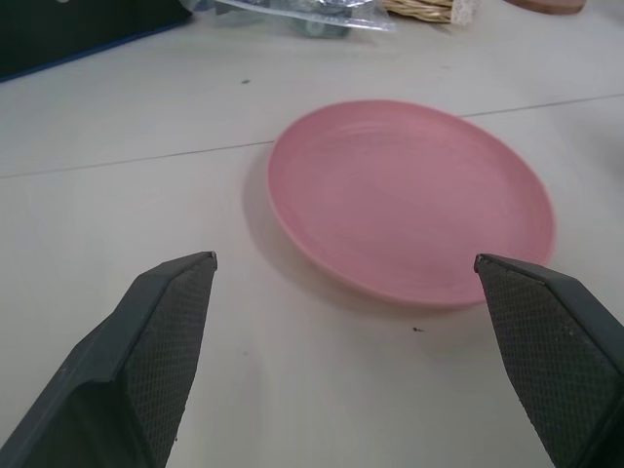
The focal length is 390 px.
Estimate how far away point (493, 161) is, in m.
0.310
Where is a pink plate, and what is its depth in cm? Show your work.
Pixel: (410, 200)
Endpoints: (268, 162), (552, 247)
Size in the image = √((552 - 268)² + (247 - 162)²) = 296 px
Actual size ≈ 19.9 cm
Distance = focal length × actual size / size in the image = 390 × 19.9 / 296 = 26.2 cm
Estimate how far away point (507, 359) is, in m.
0.088
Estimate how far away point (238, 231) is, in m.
0.258
